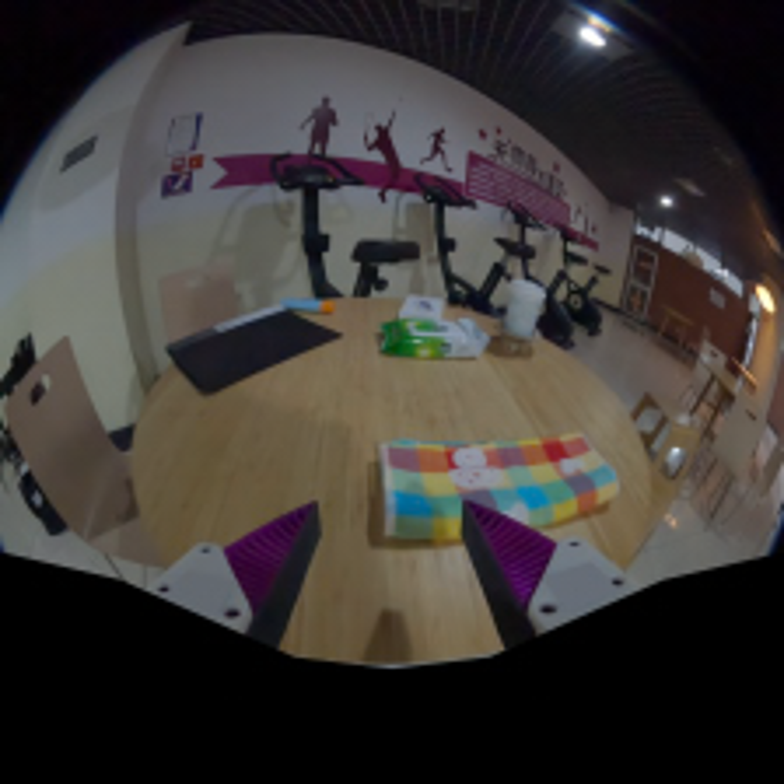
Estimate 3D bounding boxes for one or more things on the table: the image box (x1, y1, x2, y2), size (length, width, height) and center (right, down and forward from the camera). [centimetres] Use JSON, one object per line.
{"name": "colorful checkered towel", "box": [382, 434, 620, 539], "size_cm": [27.7, 12.2, 2.9], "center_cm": [13.0, 9.8, 31.0]}

